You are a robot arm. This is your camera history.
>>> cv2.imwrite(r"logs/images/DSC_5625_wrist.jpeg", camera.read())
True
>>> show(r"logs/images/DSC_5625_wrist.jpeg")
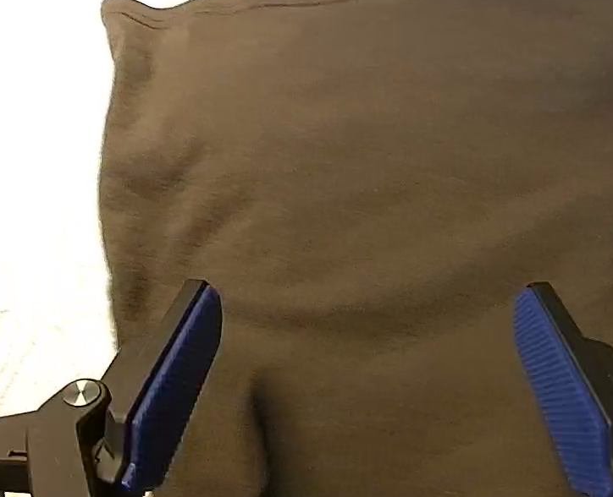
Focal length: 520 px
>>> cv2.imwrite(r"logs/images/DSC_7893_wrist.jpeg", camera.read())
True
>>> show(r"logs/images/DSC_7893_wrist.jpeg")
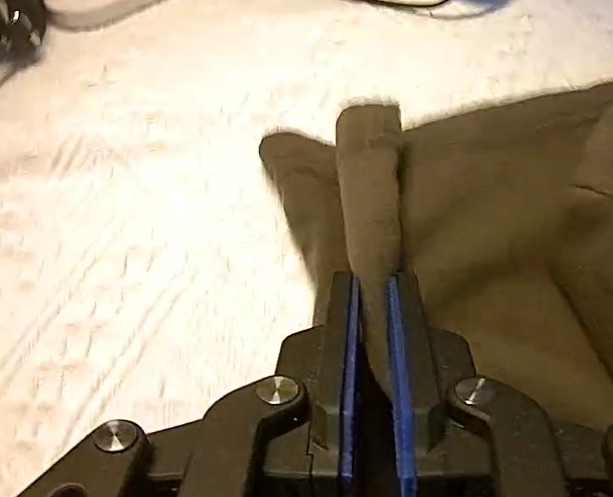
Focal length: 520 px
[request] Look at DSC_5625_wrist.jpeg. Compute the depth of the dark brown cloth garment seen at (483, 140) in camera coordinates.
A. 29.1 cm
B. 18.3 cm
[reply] B. 18.3 cm
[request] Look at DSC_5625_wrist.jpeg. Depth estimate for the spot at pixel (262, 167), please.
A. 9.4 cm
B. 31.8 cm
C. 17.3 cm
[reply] C. 17.3 cm
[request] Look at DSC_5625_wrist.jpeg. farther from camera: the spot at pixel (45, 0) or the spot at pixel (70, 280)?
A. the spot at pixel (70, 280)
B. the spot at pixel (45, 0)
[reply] B. the spot at pixel (45, 0)
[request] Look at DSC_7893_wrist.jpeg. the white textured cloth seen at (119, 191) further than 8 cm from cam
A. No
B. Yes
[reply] B. Yes
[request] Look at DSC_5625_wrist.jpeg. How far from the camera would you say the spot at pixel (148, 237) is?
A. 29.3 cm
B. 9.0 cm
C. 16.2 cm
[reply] C. 16.2 cm
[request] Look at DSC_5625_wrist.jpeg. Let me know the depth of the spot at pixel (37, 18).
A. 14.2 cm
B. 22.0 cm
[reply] B. 22.0 cm
